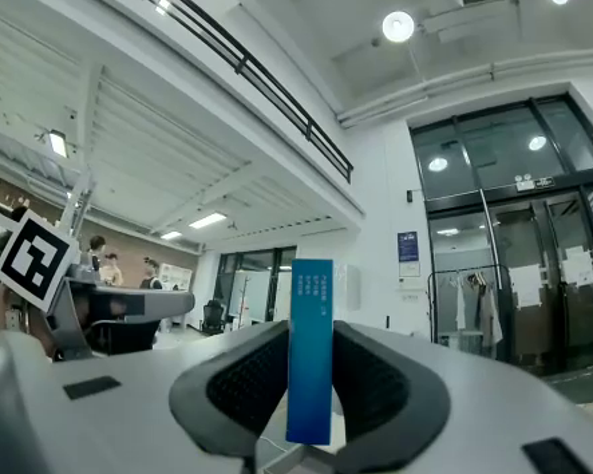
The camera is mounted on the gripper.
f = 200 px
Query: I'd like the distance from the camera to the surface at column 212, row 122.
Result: It's roughly 56.7 inches from the lens.
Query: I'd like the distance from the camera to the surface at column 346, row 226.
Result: It's roughly 124.0 inches from the lens.
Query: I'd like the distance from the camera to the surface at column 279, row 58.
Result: It's roughly 100.5 inches from the lens.
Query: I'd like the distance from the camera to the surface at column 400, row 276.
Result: It's roughly 99.5 inches from the lens.
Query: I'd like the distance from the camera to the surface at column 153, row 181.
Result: It's roughly 111.6 inches from the lens.
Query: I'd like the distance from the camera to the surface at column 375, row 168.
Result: It's roughly 128.8 inches from the lens.
